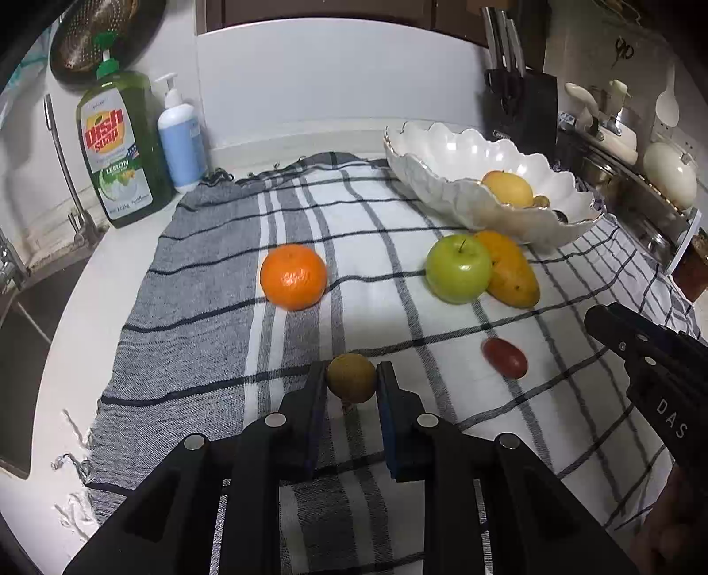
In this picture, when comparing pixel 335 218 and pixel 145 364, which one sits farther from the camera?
pixel 335 218

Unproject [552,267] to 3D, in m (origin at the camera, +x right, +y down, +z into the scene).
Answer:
(0.214, -0.035, 0.229)

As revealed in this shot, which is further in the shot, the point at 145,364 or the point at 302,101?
the point at 302,101

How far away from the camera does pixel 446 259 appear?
0.560 feet

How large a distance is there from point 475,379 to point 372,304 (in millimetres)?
87

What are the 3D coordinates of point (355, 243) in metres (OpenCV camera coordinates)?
(0.004, -0.050, 0.238)

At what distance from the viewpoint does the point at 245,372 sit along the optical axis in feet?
0.498

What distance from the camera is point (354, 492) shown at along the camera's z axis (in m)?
0.109

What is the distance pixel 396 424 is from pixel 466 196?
192mm

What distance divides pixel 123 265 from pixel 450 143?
1.571 feet

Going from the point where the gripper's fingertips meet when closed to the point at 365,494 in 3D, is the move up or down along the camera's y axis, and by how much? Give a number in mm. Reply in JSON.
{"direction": "down", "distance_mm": 60}

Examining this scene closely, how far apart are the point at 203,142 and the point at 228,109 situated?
67 millimetres

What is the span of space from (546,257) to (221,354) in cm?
32.1

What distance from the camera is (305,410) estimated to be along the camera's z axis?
84 millimetres

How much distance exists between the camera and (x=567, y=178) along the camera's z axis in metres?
0.271

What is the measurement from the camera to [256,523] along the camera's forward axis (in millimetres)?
39

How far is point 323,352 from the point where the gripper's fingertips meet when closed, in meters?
0.037

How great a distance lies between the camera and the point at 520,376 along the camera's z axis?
0.142 m

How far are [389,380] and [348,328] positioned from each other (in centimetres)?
7.7

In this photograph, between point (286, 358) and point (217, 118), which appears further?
point (217, 118)

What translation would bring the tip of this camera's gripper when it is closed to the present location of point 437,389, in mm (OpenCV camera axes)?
(51, 17, 17)

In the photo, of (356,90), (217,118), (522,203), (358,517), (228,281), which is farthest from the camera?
(356,90)

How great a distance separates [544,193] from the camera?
1.009 ft

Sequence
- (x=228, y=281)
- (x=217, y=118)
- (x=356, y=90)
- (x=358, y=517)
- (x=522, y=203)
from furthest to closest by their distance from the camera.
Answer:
(x=356, y=90) → (x=217, y=118) → (x=522, y=203) → (x=228, y=281) → (x=358, y=517)

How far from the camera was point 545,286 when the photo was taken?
0.209 meters

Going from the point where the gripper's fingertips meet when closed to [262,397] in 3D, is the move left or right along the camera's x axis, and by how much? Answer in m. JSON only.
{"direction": "left", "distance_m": 0.050}

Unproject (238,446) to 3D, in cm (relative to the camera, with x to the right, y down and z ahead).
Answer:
(-3.1, 4.0, 6.2)
